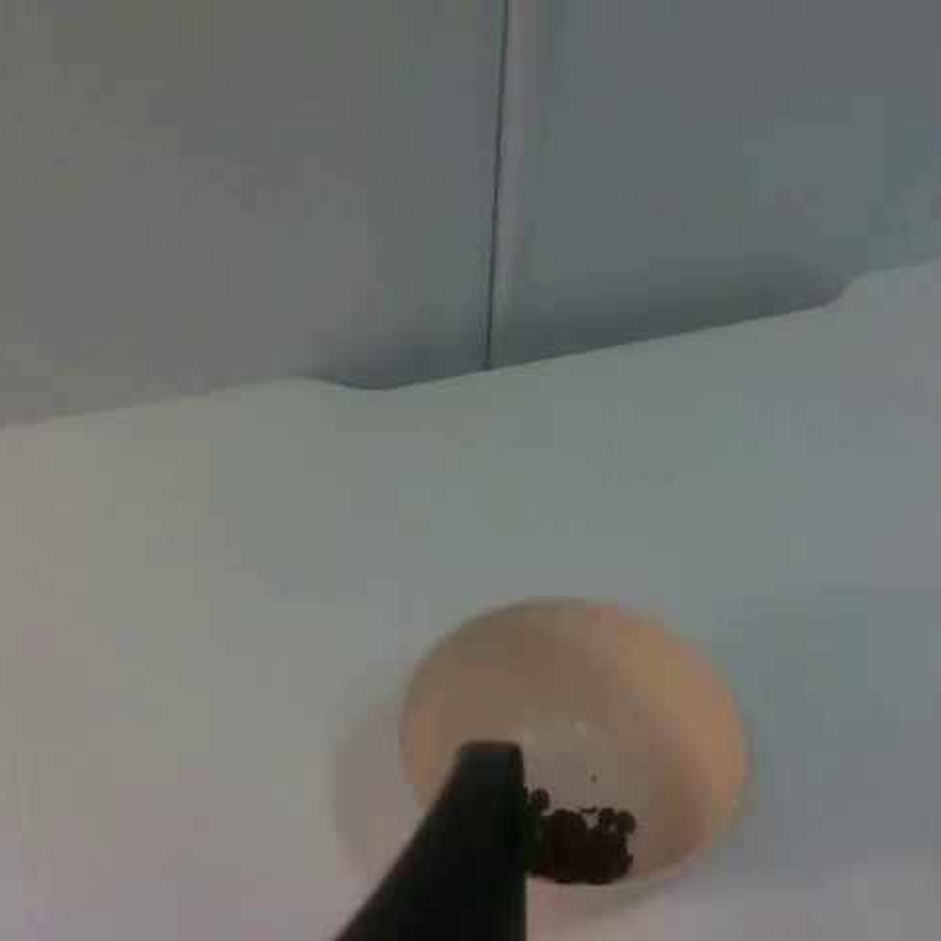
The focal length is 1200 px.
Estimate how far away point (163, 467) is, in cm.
69.0
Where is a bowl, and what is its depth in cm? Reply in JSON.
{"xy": [622, 720], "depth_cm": 55.7}
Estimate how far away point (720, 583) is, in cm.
65.6
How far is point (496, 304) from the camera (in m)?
0.79
